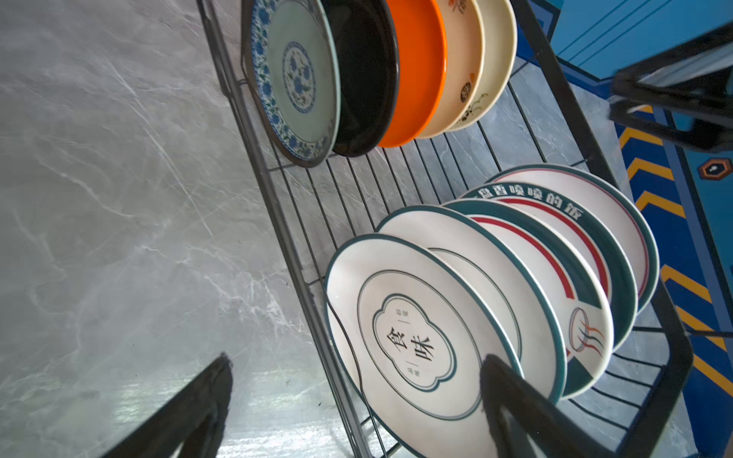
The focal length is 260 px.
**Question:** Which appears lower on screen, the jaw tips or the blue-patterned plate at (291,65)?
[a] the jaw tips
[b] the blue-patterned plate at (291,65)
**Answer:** a

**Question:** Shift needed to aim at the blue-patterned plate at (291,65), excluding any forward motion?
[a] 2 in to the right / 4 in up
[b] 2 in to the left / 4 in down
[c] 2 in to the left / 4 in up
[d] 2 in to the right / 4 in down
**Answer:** c

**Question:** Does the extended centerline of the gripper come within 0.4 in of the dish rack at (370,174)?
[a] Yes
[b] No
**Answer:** b

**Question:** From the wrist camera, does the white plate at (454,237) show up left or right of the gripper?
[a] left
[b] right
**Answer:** b

